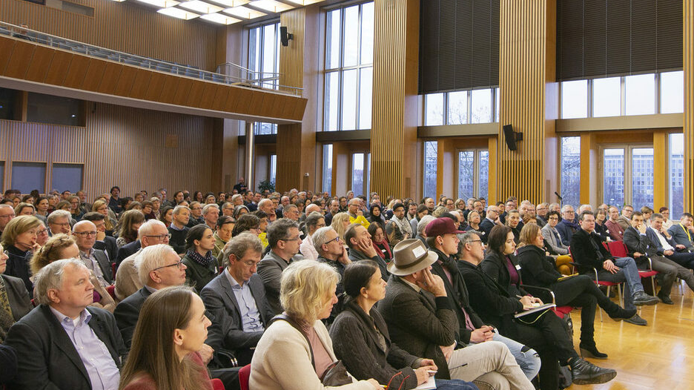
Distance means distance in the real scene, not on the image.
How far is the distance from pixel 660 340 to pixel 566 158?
6.90m

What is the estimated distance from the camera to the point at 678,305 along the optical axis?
6.59m

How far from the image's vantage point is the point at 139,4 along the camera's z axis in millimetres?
16136

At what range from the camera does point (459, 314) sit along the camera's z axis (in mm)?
3448

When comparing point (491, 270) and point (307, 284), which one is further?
point (491, 270)

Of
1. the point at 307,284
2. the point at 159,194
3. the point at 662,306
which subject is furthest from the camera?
the point at 159,194

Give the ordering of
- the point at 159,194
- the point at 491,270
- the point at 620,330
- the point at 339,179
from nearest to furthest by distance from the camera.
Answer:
the point at 491,270 → the point at 620,330 → the point at 159,194 → the point at 339,179

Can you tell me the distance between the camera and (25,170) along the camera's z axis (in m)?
14.2

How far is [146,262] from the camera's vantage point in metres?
2.88

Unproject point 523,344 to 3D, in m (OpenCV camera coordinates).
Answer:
(1.15, 0.96, 3.62)

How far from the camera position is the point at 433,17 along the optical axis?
1342cm

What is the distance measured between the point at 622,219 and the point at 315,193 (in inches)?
365

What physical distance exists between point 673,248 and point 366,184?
348 inches

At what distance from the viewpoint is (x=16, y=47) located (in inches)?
434

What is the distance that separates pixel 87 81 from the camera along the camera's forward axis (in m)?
12.2

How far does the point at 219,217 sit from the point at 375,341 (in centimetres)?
324

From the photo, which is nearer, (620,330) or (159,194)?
(620,330)

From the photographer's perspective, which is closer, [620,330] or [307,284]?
[307,284]

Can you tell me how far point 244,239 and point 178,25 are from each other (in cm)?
1529

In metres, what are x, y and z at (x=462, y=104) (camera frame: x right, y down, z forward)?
(2.73, -2.13, 13.07)

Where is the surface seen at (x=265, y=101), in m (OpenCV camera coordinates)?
(-2.03, -2.42, 14.84)

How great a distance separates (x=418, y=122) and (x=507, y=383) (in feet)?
37.0

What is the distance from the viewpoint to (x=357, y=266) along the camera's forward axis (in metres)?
2.53
